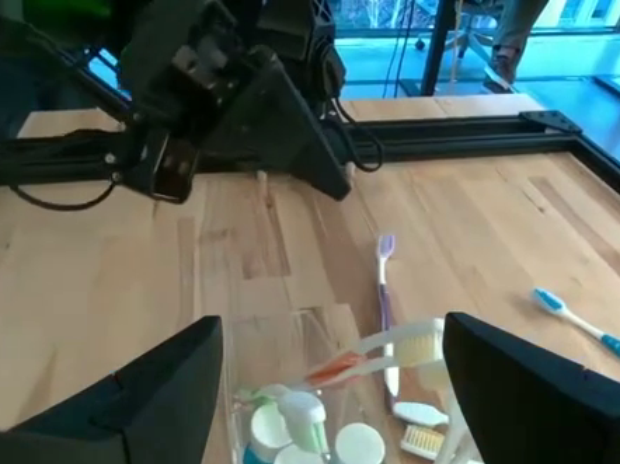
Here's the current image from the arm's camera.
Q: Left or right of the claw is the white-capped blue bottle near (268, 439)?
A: Left, I think.
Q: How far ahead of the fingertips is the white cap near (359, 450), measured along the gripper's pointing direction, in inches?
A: About 2.4in along the axis.
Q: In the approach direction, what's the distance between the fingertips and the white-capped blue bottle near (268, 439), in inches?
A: Looks like 2.6in.
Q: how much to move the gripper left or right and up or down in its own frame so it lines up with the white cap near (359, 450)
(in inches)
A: It's 0.7in right and 3.9in down in the gripper's frame.
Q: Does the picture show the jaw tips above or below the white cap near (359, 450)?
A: The jaw tips appear above the white cap near (359, 450) in the picture.
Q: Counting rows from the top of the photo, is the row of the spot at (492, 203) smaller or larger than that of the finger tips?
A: The row number is smaller for the spot at (492, 203).
